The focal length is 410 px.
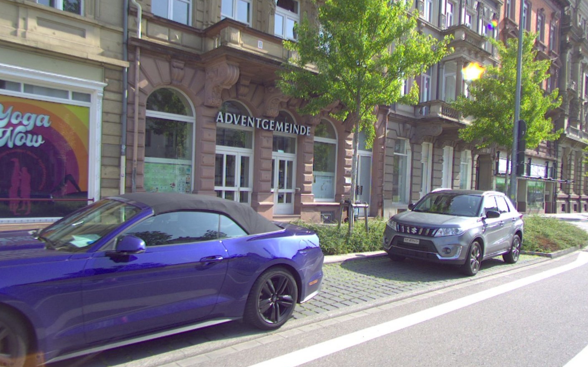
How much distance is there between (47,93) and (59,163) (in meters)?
1.69

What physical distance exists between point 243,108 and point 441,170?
1313 cm

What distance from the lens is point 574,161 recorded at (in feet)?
126

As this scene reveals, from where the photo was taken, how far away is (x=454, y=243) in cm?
782

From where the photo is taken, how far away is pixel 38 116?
9698mm

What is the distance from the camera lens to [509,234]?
9474 mm

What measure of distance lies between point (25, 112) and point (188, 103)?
463 centimetres

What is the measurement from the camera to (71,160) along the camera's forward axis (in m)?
10.2

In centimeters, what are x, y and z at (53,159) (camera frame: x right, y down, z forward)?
(-600, -58, 995)

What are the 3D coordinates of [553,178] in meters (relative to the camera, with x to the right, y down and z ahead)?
(17.94, -0.31, 30.12)

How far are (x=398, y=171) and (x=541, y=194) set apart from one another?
17.0 m

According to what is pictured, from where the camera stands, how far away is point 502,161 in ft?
91.5

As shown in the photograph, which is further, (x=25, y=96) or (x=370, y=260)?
(x=25, y=96)

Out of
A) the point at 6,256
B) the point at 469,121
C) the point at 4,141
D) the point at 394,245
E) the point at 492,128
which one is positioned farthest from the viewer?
the point at 469,121

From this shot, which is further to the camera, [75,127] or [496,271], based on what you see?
[75,127]

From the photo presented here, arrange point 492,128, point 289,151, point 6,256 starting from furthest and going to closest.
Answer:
1. point 492,128
2. point 289,151
3. point 6,256

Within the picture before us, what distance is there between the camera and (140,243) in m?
3.32

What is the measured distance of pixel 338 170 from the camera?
682 inches

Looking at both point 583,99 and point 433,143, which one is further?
point 583,99

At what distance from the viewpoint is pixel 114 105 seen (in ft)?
34.9

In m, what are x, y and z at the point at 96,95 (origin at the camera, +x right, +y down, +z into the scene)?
(-5.08, -2.18, 10.39)

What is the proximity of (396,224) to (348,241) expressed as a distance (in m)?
1.35

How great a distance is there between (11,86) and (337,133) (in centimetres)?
1154
